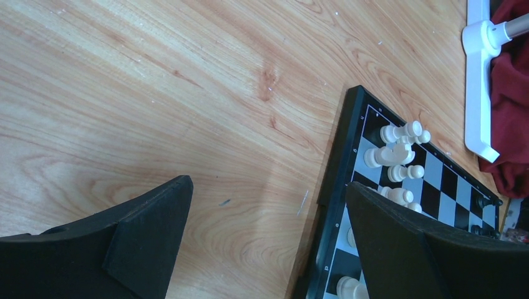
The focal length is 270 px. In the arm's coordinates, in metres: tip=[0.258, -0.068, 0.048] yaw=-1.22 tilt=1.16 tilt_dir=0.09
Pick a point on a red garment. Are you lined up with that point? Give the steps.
Red garment: at (509, 74)
Going straight down, the gripper lands at: (237, 190)
Error right in the image ≈ 0.363 m
Error up in the image ≈ 0.169 m
Image right, in the arm's axes = (cos(yaw), sin(yaw)) = (cos(-1.22), sin(-1.22)) = (0.344, -0.939)
Image up, in the arm's axes = (-sin(yaw), cos(yaw)) = (0.939, 0.344)
Move = error right · image right + error up · image up = 0.363 · (0.344, -0.939) + 0.169 · (0.939, 0.344) = (0.284, -0.283) m
Target = tip + move = (0.258, -0.068) + (0.284, -0.283) = (0.542, -0.351) m
Length of the move = √(0.284² + (-0.283)²) = 0.401 m
Lined up (within 0.02 m)? 0.401 ≥ 0.02, so no
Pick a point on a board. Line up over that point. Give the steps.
Board: at (446, 191)
Going straight down, the gripper lands at: (237, 190)
Error right in the image ≈ 0.238 m
Error up in the image ≈ 0.009 m
Image right, in the arm's axes = (cos(yaw), sin(yaw)) = (cos(-1.22), sin(-1.22)) = (0.344, -0.939)
Image up, in the arm's axes = (-sin(yaw), cos(yaw)) = (0.939, 0.344)
Move = error right · image right + error up · image up = 0.238 · (0.344, -0.939) + 0.009 · (0.939, 0.344) = (0.090, -0.220) m
Target = tip + move = (0.258, -0.068) + (0.090, -0.220) = (0.348, -0.288) m
Length of the move = √(0.090² + (-0.220)²) = 0.238 m
Lined up to begin with (within 0.02 m)? 0.238 ≥ 0.02, so no
